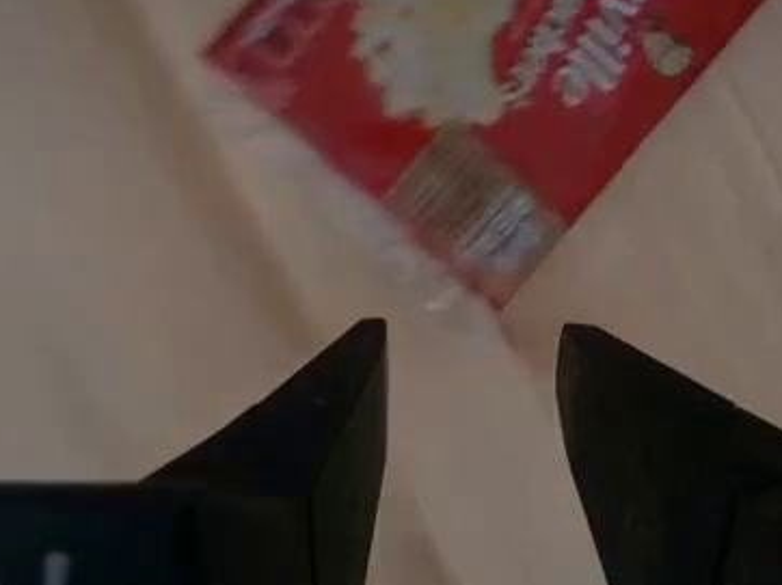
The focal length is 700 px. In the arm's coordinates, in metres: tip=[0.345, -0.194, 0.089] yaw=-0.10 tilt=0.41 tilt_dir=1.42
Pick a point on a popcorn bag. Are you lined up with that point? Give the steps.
Popcorn bag: at (493, 16)
Going straight down, the gripper lands at: (449, 322)
Gap right in the image ≈ 0.011 m
Gap up in the image ≈ 0.081 m
Image right, in the arm's axes = (cos(yaw), sin(yaw)) = (cos(-0.10), sin(-0.10)) = (0.995, -0.100)
Image up, in the arm's axes = (-sin(yaw), cos(yaw)) = (0.100, 0.995)
Move = gap right × image right + gap up × image up = 0.011 × (0.995, -0.100) + 0.081 × (0.100, 0.995) = (0.019, 0.079) m
New position = tip + move = (0.345, -0.194) + (0.019, 0.079) = (0.364, -0.115) m
Distance to move = √(0.019² + 0.079²) = 0.081 m
Lined up (within 0.02 m)? 0.081 ≥ 0.02, so no
